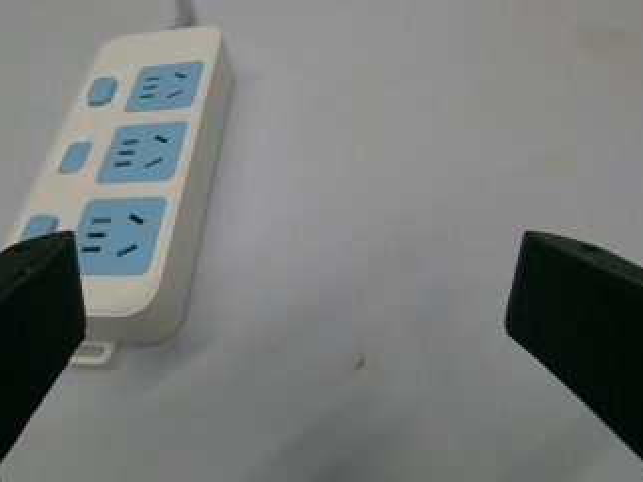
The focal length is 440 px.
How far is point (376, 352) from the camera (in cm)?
15.3
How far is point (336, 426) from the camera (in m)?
0.143
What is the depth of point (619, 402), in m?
0.072
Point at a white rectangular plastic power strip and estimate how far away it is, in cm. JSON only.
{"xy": [119, 191], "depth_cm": 17.4}
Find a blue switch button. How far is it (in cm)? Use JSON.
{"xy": [105, 85], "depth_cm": 21.2}
